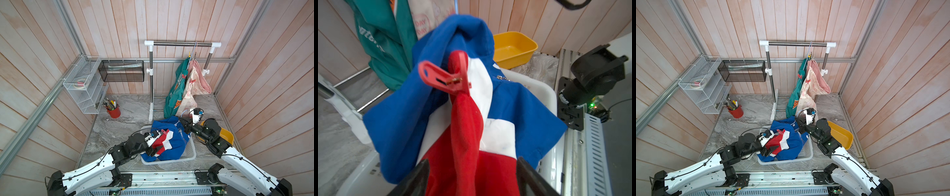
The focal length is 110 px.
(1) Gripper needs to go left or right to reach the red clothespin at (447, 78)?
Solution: Left.
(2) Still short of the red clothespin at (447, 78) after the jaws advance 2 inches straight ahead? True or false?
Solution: False.
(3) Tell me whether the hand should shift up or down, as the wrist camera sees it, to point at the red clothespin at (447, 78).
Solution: Up.
